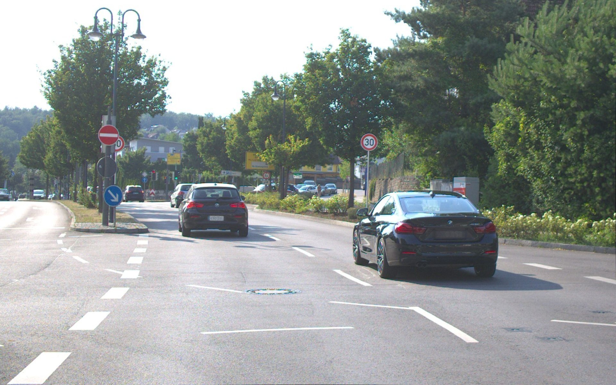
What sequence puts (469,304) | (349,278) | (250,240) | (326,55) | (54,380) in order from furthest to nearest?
(326,55) > (250,240) > (349,278) > (469,304) > (54,380)

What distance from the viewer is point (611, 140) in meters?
28.8

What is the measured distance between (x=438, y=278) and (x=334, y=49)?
26.7 metres

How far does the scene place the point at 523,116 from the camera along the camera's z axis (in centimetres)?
3360

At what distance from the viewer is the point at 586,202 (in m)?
30.2

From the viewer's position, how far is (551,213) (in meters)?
32.1

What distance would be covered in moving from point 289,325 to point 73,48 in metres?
35.5

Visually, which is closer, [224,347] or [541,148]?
[224,347]

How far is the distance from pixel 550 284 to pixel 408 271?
214cm

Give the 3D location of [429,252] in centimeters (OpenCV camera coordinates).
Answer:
(180, 93, 1602)

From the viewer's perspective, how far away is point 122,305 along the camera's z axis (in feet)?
42.7

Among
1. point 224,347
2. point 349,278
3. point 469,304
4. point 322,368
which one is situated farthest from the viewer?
point 349,278

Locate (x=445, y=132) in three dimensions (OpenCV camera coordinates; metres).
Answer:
(5.33, -2.12, 41.90)

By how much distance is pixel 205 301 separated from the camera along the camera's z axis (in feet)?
45.0

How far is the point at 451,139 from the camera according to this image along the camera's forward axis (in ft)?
127

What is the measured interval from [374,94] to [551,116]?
9.62 meters

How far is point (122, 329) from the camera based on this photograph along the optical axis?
11.0 meters

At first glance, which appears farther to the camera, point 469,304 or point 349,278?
point 349,278

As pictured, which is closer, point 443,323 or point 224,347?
point 224,347

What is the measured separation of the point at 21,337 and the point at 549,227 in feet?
59.8

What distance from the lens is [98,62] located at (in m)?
42.6

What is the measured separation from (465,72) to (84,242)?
20031mm

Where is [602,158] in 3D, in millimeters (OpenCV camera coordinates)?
(7922, -787, 29387)
